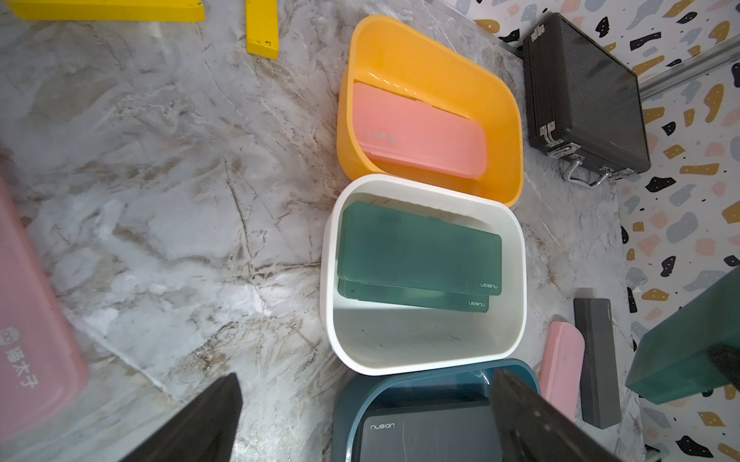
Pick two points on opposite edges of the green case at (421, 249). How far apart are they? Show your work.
Physical size: about 6.8 cm
Edges: (417, 288), (425, 217)
Size in pixels = sqrt((425 - 417)^2 + (288 - 217)^2) = 71 px
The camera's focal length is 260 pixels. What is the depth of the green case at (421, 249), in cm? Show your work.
Depth = focal length * physical size / size in pixels = 260 * 6.8 / 71 = 24.9 cm
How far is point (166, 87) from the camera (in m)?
0.228
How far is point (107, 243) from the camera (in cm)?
20.0
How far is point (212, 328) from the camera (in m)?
0.224
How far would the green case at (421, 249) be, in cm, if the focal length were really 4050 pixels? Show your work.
Depth = focal length * physical size / size in pixels = 4050 * 6.8 / 71 = 387.9 cm
